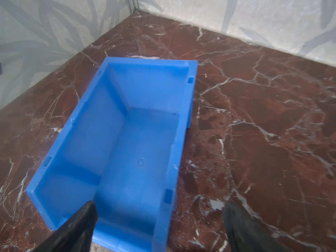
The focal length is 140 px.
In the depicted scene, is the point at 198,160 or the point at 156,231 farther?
the point at 198,160

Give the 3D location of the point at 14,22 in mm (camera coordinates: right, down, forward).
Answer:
(-413, -262, 354)

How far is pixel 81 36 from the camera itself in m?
0.492

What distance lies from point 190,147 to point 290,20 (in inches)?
14.30

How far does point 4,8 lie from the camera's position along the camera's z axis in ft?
1.086

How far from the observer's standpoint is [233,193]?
0.222 metres

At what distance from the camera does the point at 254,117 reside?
280mm

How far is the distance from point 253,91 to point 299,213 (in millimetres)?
206

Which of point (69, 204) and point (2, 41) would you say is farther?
point (2, 41)

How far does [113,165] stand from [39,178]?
120mm

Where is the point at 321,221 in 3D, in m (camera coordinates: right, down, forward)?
(0.202, 0.118, 0.200)

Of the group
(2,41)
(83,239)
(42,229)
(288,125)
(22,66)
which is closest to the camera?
(83,239)

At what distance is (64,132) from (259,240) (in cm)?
20.3

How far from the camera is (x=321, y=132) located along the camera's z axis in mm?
256

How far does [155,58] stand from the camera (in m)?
0.393

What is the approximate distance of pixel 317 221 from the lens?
20.0 centimetres

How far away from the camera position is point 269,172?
0.232m
